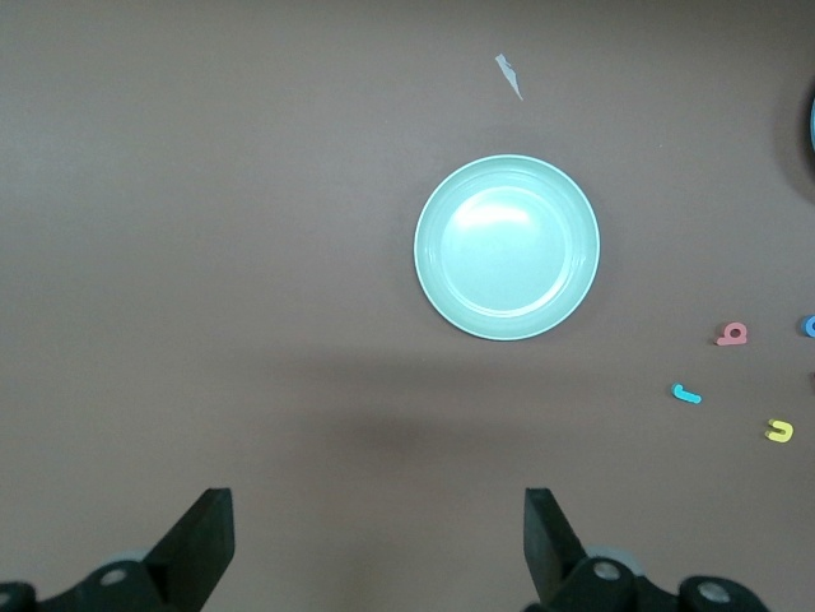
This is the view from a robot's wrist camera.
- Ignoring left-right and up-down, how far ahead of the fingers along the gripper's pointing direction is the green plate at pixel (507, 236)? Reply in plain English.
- Around 0.390 m forward.
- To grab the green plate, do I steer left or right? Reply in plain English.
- Hmm, right.
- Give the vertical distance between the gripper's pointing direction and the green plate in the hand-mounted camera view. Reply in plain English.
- Just 0.111 m up.
